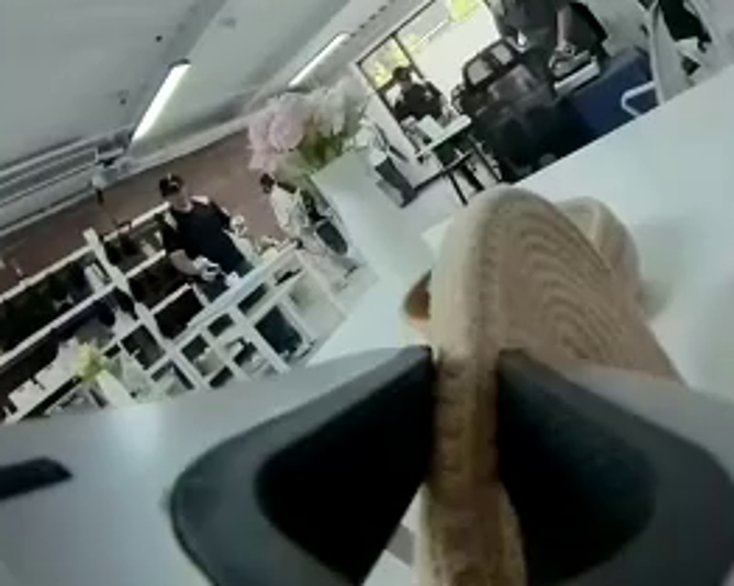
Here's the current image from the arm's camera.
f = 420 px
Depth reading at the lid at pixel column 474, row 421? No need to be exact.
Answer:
about 11 centimeters
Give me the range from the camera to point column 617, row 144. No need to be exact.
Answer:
about 57 centimeters
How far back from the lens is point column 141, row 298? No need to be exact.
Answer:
about 434 centimeters
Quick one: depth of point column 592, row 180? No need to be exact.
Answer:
about 53 centimeters
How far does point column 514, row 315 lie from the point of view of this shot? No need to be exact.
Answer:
about 12 centimeters
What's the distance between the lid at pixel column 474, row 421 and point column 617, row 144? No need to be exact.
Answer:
about 64 centimeters
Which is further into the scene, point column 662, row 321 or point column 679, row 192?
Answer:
point column 679, row 192
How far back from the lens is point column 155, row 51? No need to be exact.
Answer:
about 333 centimeters
